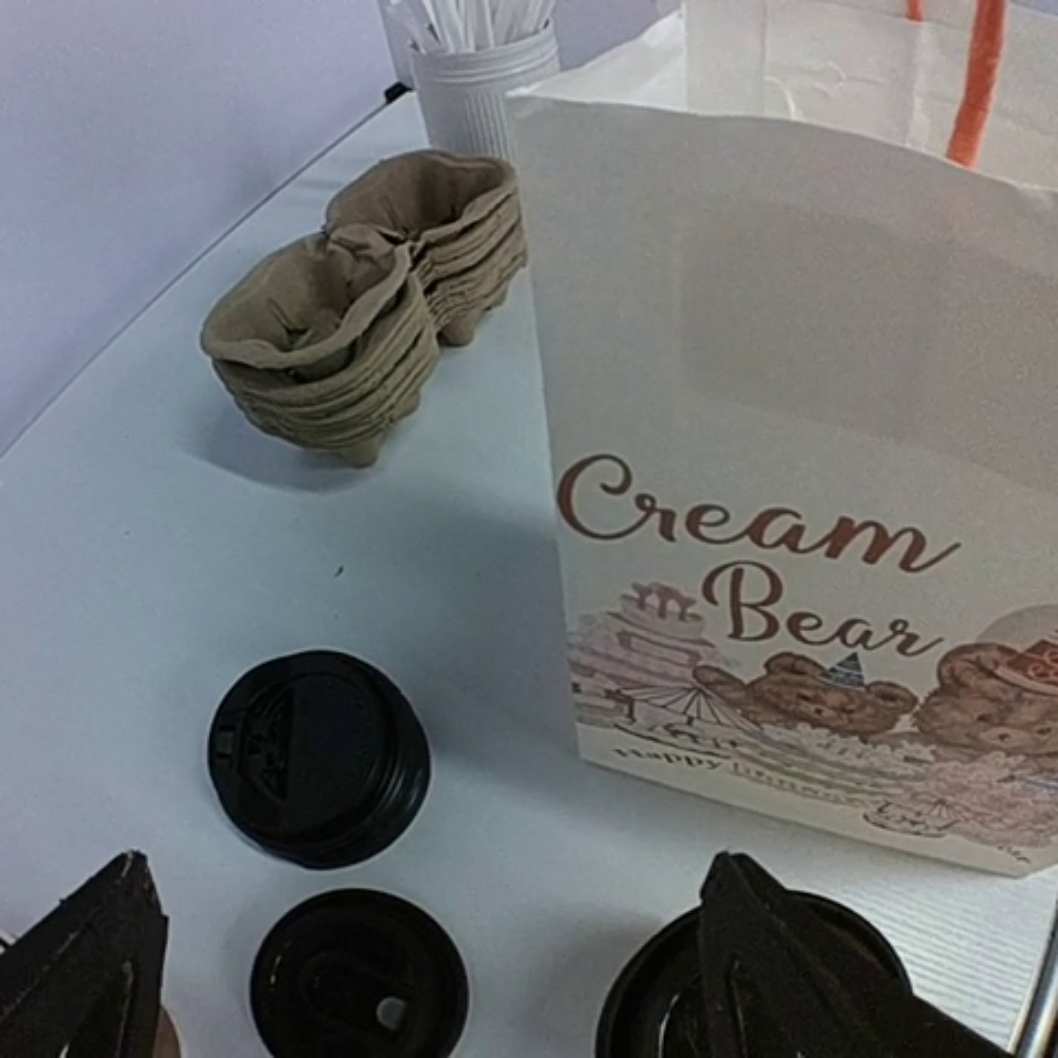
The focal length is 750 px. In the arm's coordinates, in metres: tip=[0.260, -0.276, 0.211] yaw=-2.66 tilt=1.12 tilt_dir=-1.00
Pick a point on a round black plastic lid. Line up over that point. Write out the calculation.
Round black plastic lid: at (651, 1019)
Going straight down, the gripper lands at: (540, 979)
Error right in the picture: about 0.035 m
Error up in the picture: about -0.019 m
Picture right, in the arm's axes = (cos(yaw), sin(yaw)) = (cos(-2.66), sin(-2.66)) = (-0.886, -0.463)
Picture up, in the arm's axes = (-sin(yaw), cos(yaw)) = (0.463, -0.886)
Move = error right * picture right + error up * picture up = 0.035 * (-0.886, -0.463) + (-0.019) * (0.463, -0.886) = (-0.040, 0.001) m
Goal = tip + move = (0.260, -0.276) + (-0.040, 0.001) = (0.220, -0.275) m
Distance to move = sqrt((-0.040)^2 + 0.001^2) = 0.040 m
Lined up before moving (within 0.02 m)? 0.040 >= 0.02, so no
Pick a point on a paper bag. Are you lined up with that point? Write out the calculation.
Paper bag: at (851, 369)
Going straight down, the gripper lands at: (540, 979)
Error right in the picture: about 0.072 m
Error up in the picture: about 0.066 m
Picture right, in the arm's axes = (cos(yaw), sin(yaw)) = (cos(-2.66), sin(-2.66)) = (-0.886, -0.463)
Picture up, in the arm's axes = (-sin(yaw), cos(yaw)) = (0.463, -0.886)
Move = error right * picture right + error up * picture up = 0.072 * (-0.886, -0.463) + 0.066 * (0.463, -0.886) = (-0.033, -0.092) m
Goal = tip + move = (0.260, -0.276) + (-0.033, -0.092) = (0.227, -0.368) m
Distance to move = sqrt((-0.033)^2 + (-0.092)^2) = 0.098 m
Lined up (within 0.02 m)? 0.098 >= 0.02, so no
